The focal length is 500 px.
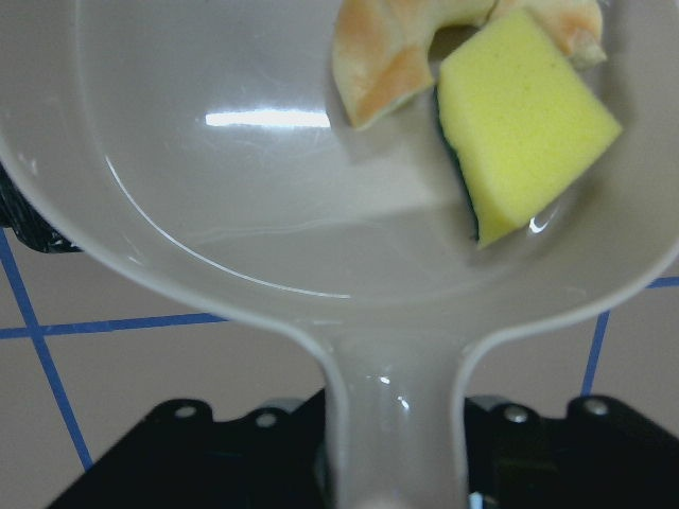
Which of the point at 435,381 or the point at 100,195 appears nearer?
the point at 435,381

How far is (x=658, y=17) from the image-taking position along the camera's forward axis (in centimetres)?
18.9

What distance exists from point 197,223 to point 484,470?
0.133 meters

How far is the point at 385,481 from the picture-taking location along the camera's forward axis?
9.8 cm

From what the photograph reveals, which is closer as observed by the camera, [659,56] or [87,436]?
[659,56]

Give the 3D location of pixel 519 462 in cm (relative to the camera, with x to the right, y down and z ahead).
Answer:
(3.1, 3.8, 8.9)

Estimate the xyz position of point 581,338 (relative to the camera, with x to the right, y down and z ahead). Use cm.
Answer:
(21.1, 7.8, 44.8)

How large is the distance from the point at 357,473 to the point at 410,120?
14.0 cm

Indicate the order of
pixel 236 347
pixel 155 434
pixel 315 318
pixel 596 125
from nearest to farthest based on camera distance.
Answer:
pixel 155 434
pixel 315 318
pixel 596 125
pixel 236 347

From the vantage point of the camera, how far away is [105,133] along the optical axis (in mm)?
173

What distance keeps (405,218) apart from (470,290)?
38 mm

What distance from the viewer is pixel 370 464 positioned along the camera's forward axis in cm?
10.0

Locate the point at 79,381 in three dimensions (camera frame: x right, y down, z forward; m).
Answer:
(-0.225, 0.107, 0.414)

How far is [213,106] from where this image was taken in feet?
0.625

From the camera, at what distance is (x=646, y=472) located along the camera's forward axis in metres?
0.087

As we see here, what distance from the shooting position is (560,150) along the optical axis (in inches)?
7.10

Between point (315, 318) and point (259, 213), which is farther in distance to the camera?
point (259, 213)

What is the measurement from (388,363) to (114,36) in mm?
150

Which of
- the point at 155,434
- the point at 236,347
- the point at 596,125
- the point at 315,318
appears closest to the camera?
the point at 155,434

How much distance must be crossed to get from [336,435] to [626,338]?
17.23 inches

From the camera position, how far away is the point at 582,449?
0.097m

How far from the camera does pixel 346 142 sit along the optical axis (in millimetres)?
198

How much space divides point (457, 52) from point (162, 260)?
12.8cm
